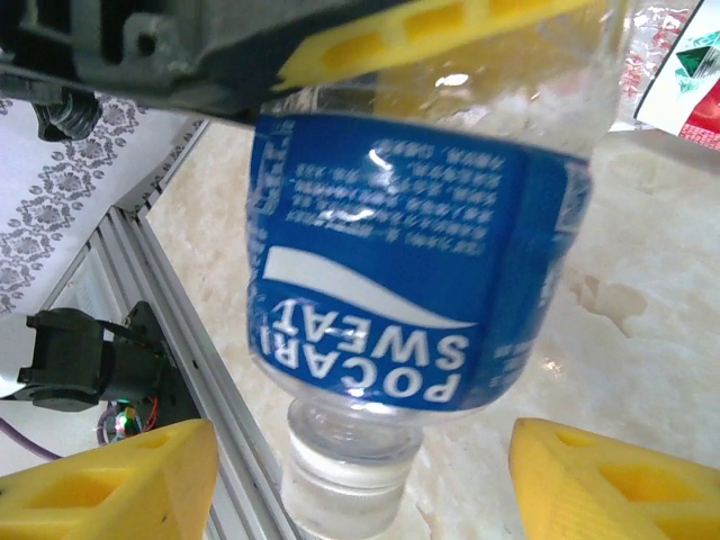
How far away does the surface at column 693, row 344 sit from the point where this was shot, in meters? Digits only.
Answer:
0.252
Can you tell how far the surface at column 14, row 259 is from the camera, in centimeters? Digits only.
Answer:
64.6
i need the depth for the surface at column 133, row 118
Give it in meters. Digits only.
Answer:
0.627
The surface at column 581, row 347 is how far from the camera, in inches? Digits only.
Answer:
11.2
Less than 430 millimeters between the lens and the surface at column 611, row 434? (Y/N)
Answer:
Y
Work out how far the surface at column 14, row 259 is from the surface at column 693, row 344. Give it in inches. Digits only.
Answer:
31.8
